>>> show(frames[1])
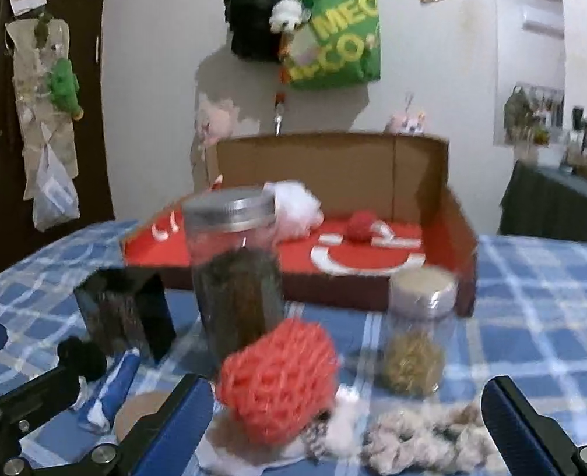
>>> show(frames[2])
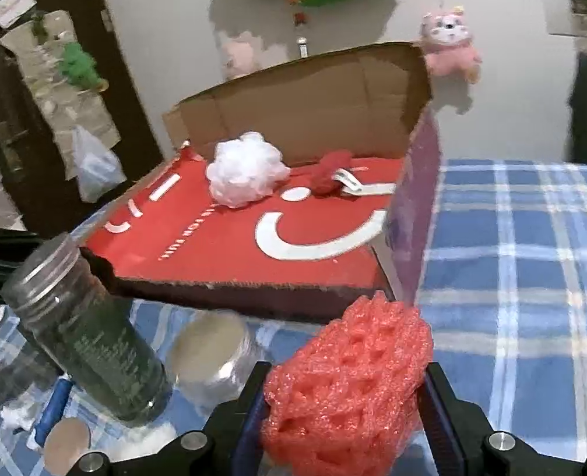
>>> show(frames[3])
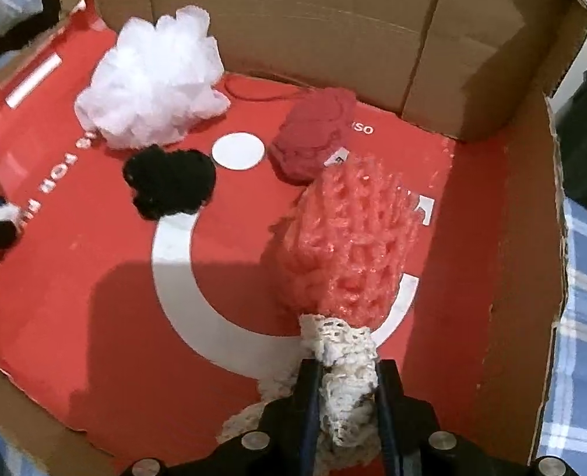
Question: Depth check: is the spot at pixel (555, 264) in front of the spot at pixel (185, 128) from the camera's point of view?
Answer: Yep.

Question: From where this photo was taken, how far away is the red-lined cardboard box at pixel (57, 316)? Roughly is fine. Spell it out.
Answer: Sixteen centimetres.

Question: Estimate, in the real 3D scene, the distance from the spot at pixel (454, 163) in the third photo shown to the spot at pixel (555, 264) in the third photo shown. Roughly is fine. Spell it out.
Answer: Fourteen centimetres.

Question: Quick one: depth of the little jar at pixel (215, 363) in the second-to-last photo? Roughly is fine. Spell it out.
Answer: Thirteen centimetres.

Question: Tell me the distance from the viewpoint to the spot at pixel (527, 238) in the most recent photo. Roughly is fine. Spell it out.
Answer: Twelve centimetres.

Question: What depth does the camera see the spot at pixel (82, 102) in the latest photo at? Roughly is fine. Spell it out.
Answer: Eighteen centimetres.

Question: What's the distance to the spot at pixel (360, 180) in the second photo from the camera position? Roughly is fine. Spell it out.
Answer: Thirty-nine centimetres.

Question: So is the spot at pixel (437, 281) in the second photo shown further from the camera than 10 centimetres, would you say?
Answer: Yep.

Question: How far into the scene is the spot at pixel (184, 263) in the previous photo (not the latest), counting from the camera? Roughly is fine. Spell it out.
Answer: Thirty-six centimetres.

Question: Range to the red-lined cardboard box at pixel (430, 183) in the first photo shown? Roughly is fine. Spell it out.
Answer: Fifty centimetres.

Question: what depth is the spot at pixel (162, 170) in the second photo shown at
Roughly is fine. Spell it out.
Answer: Forty-eight centimetres.

